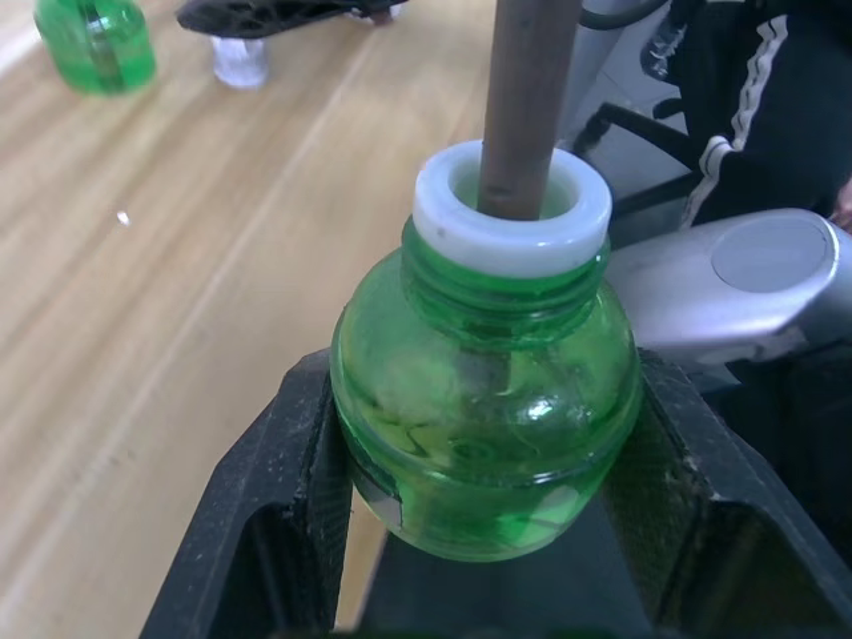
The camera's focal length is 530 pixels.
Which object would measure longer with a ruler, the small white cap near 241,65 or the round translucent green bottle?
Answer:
round translucent green bottle
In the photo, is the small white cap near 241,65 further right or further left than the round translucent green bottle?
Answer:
left
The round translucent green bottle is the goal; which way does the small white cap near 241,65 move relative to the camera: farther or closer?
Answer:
closer
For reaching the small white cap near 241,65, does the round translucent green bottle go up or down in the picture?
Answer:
up
